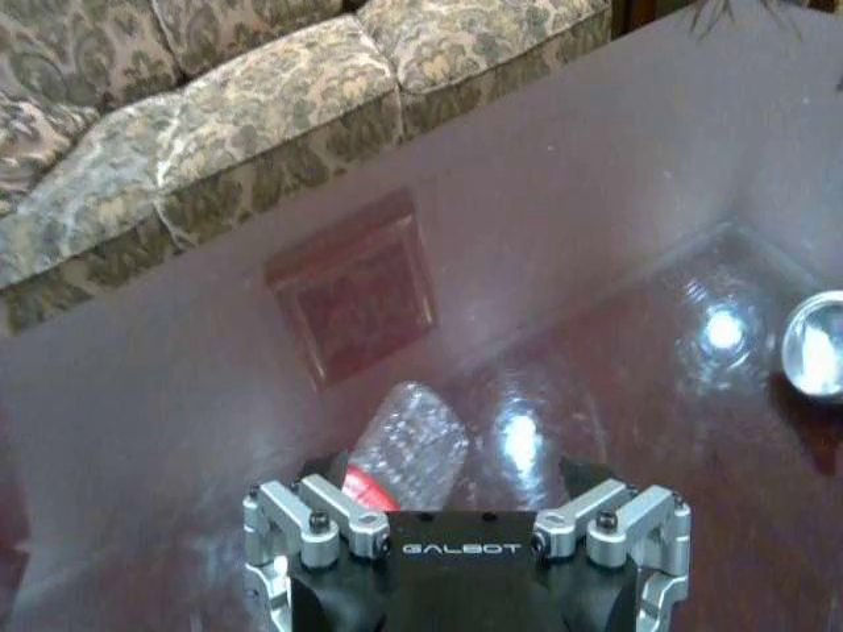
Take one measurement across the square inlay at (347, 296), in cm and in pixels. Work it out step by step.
Physical size ~ 15.8 cm
Endpoints: (293, 326), (424, 255)
Size in pixels = sqrt((424 - 293)**2 + (326 - 255)**2) = 149 px
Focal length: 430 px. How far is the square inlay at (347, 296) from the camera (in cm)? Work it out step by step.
Distance = focal length * physical size / size in pixels = 430 * 15.8 / 149 = 45.6 cm
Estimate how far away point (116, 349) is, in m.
0.523
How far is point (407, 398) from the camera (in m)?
0.295
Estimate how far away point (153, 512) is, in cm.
37.1
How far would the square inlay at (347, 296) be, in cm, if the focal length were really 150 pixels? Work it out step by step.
Distance = focal length * physical size / size in pixels = 150 * 15.8 / 149 = 15.9 cm
